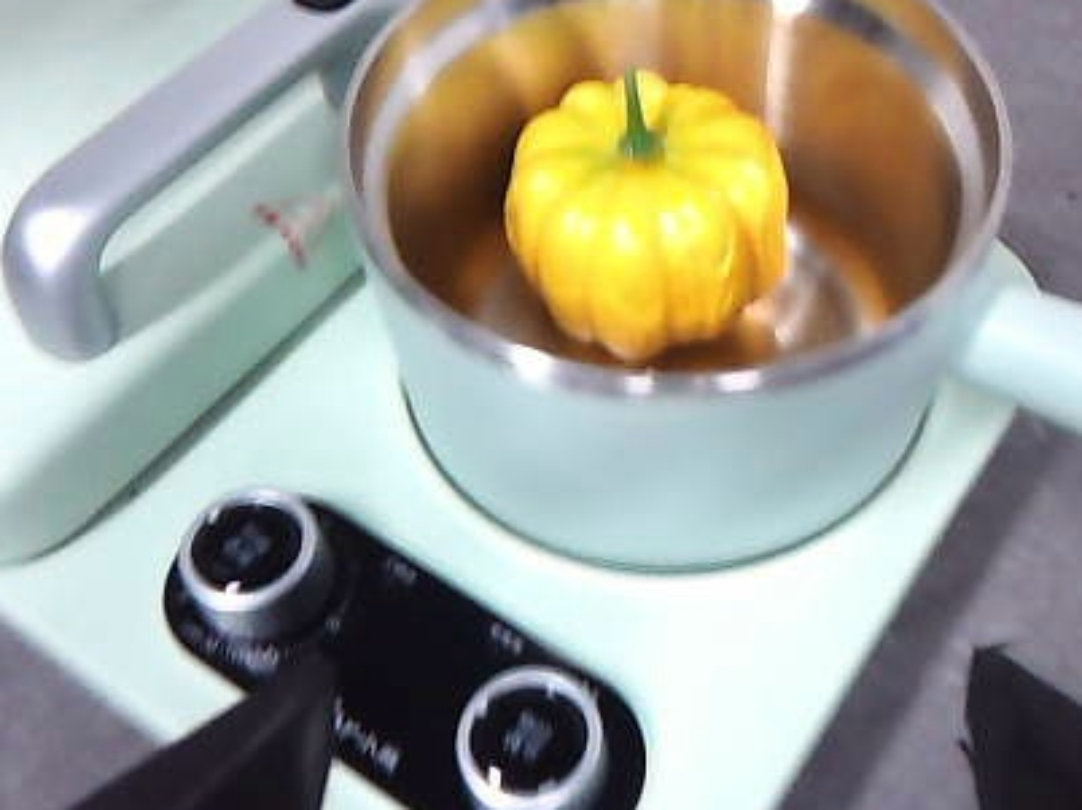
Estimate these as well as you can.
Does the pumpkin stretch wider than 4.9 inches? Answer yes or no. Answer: no
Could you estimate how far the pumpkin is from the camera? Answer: roughly 12.4 inches
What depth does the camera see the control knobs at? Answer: roughly 10.6 inches
